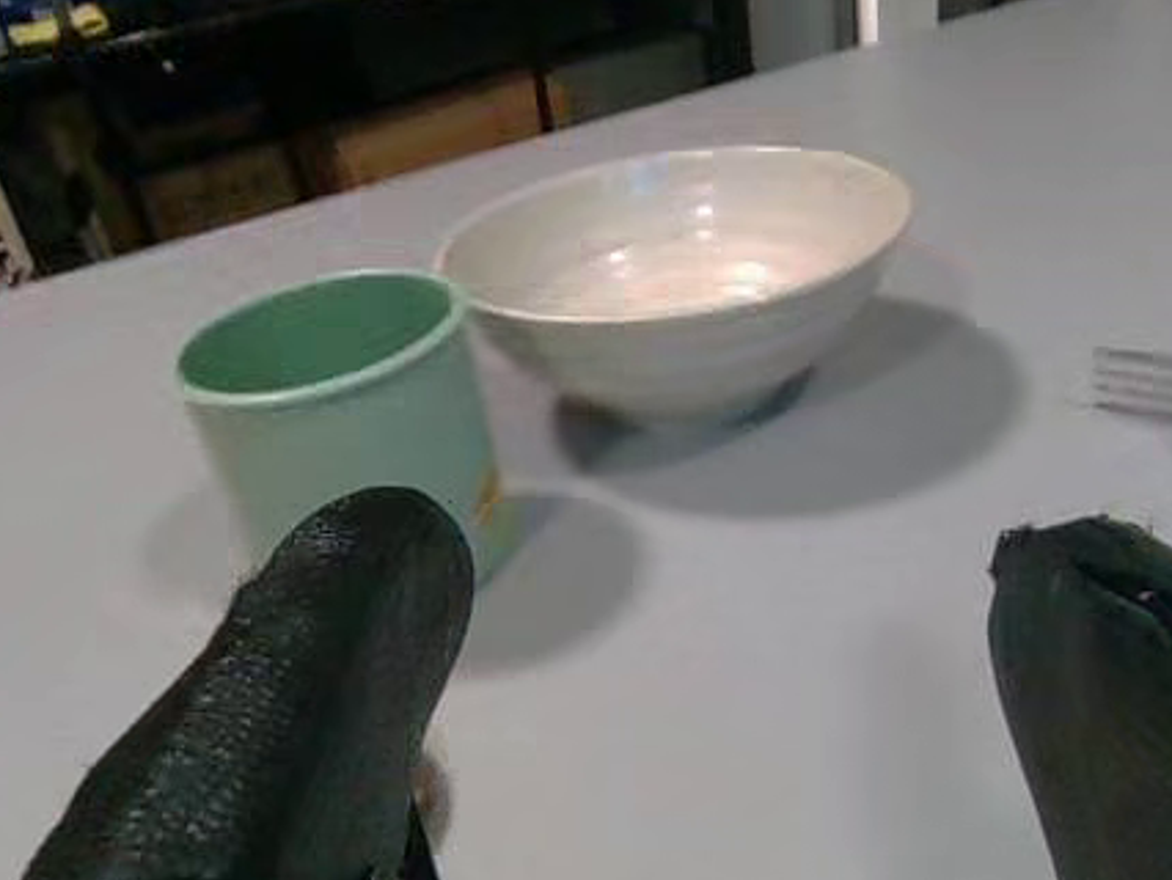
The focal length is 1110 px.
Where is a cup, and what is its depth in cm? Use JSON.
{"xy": [334, 389], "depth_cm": 25.5}
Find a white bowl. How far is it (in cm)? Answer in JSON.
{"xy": [669, 281], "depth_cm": 42.5}
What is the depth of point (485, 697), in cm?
28.0
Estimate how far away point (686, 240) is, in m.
0.428
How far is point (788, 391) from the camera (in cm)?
39.1
